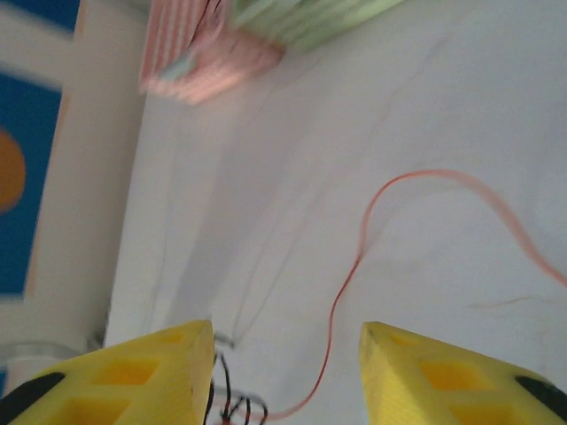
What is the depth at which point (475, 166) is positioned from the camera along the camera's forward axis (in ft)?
0.708

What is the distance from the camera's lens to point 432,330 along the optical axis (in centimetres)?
21.9

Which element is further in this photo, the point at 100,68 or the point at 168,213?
the point at 100,68

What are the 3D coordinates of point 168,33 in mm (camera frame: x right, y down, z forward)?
(-162, -258, 496)

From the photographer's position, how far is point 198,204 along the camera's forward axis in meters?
0.468

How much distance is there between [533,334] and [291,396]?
192mm

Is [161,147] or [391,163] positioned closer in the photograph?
[391,163]

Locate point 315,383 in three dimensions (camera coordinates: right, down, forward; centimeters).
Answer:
(2.7, 13.8, 27.8)

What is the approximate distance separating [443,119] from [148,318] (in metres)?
0.481

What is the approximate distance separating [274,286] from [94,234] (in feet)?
1.809

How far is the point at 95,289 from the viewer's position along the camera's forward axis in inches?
28.69

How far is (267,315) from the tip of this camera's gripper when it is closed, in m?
0.249

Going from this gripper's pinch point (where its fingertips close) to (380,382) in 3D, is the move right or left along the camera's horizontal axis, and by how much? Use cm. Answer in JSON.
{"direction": "right", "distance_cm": 2.0}

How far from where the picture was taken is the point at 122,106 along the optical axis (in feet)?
2.496

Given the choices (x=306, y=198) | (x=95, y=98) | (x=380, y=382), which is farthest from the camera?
(x=95, y=98)

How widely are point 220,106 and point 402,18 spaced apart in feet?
0.867

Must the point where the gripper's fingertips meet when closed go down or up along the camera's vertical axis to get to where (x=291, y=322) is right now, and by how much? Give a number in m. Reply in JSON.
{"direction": "down", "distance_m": 0.064}

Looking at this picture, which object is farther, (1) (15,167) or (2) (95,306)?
(2) (95,306)

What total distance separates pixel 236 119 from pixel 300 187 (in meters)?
0.156

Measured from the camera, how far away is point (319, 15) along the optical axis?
28.7cm

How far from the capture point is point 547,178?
18.7cm

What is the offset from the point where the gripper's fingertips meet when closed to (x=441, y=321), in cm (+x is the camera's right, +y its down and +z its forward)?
(9.8, 3.5, 12.2)

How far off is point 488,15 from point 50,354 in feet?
2.774

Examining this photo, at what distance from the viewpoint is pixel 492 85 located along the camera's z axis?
8.50 inches

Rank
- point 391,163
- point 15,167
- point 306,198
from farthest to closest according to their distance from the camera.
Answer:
point 15,167, point 306,198, point 391,163

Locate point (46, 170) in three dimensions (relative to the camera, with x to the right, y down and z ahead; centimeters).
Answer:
(-45.5, -8.1, 66.7)

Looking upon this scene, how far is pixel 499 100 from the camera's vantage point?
0.694 feet
